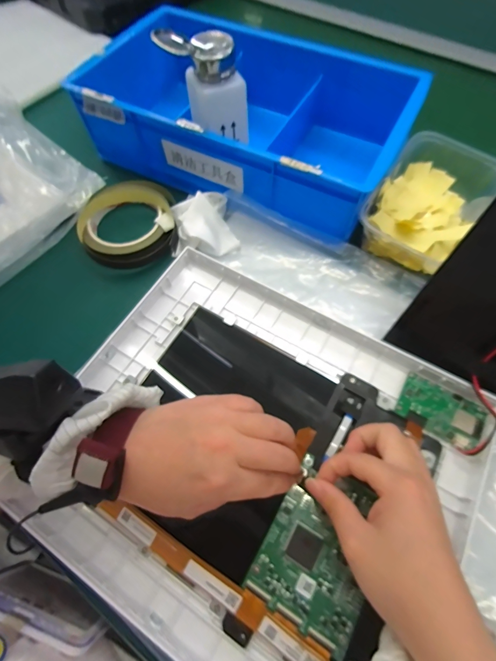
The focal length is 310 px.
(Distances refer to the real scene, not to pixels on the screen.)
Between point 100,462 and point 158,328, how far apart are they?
147mm

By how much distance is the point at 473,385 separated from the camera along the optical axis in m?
0.242

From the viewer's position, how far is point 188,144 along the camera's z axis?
31.5 centimetres

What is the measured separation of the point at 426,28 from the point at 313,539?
3.387 feet

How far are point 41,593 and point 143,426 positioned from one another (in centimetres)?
17.2

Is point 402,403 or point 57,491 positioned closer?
point 57,491

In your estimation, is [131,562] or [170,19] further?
[170,19]

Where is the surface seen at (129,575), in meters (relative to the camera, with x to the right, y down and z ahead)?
(-0.082, 0.170, 0.214)

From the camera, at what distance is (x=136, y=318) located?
283 millimetres

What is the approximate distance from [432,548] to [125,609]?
0.613ft

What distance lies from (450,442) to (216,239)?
271 mm

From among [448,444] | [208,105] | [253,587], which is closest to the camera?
[253,587]

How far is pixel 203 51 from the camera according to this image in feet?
0.886

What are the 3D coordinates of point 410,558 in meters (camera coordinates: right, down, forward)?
(0.082, 0.115, 0.156)

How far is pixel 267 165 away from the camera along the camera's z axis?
0.283m

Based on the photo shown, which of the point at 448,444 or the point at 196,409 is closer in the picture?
the point at 196,409

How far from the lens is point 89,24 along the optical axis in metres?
0.524

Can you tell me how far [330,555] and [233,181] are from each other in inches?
13.26

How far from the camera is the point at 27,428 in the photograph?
16.0 cm

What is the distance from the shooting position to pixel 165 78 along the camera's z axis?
42.0 cm

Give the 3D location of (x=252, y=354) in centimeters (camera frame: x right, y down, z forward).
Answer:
(1.4, 7.4, 94.1)

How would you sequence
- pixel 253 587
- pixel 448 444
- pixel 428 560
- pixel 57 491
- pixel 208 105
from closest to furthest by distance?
1. pixel 428 560
2. pixel 57 491
3. pixel 253 587
4. pixel 448 444
5. pixel 208 105

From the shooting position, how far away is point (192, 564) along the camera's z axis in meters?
0.206
